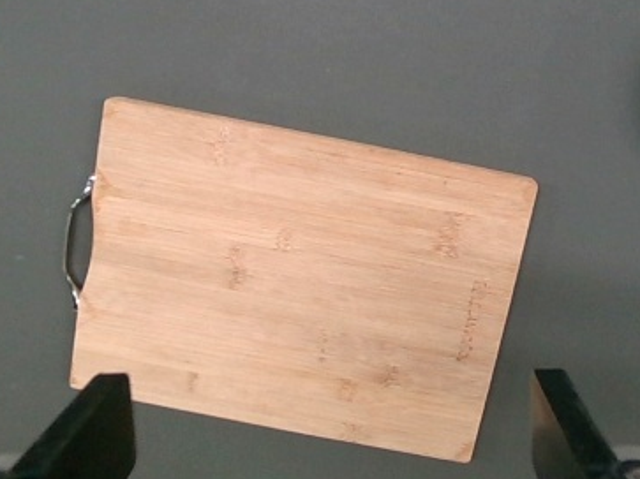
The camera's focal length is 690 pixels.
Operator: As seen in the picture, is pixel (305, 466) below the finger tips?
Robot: Yes.
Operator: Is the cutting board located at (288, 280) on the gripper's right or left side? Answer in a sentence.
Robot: The cutting board located at (288, 280) is positioned to the gripper's left.
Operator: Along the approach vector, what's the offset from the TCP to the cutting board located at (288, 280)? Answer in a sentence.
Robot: Ignoring sideways offset, the cutting board located at (288, 280) is ahead of the fingertips along the gripper's axis by 36.7 cm.
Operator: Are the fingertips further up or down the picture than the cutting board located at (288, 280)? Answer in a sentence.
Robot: The fingertips are further down in the picture.
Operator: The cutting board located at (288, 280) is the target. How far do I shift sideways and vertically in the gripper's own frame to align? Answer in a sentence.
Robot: The alignment correction needed for the cutting board located at (288, 280) in the gripper frame is 6.0 cm to the left and 6.7 cm down.
